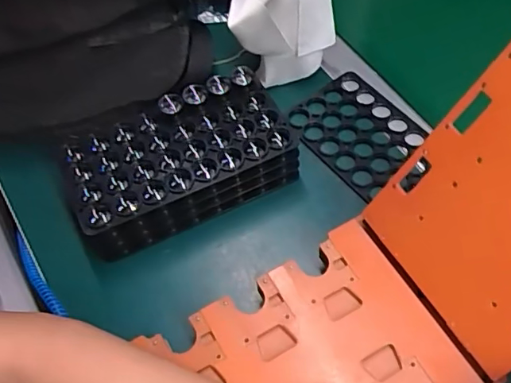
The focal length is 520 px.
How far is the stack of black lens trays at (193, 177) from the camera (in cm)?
46.9
